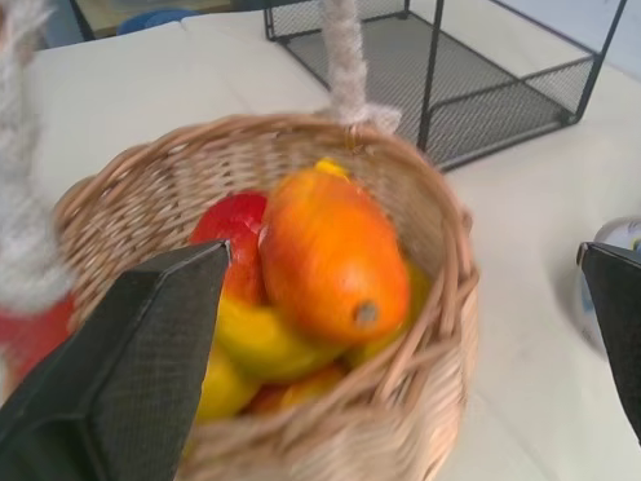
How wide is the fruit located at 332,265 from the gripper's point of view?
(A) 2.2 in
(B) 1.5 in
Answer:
(A)
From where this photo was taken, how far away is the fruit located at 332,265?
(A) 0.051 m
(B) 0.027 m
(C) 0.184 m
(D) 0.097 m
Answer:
(C)
